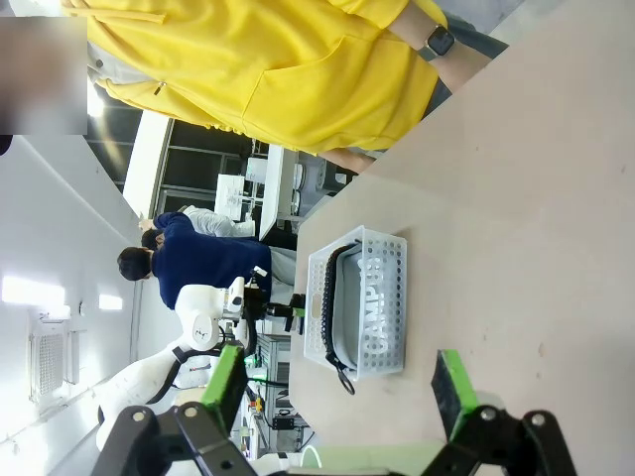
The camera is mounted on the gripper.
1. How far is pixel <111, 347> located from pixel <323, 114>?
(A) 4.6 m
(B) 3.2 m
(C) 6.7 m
(A) 4.6 m
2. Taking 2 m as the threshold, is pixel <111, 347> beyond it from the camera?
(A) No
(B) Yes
(B) Yes
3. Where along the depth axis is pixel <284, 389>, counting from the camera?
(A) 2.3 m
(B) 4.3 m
(A) 2.3 m
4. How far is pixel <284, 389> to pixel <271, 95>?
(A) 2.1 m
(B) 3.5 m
(A) 2.1 m
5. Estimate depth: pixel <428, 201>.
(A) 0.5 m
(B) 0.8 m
(A) 0.5 m
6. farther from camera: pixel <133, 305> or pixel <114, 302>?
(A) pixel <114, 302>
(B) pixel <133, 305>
(B) pixel <133, 305>
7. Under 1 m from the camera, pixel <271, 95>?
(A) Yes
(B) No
(A) Yes
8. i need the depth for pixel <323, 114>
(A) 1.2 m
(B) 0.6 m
(B) 0.6 m
